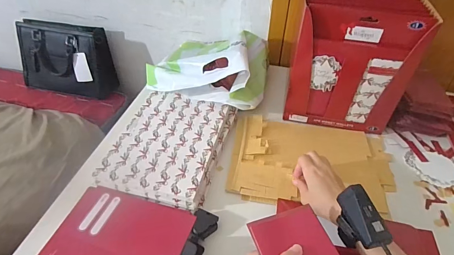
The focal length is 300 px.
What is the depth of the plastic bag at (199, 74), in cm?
66.6
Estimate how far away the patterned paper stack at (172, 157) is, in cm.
55.6
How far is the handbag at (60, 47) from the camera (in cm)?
93.1
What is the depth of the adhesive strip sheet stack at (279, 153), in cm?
54.5
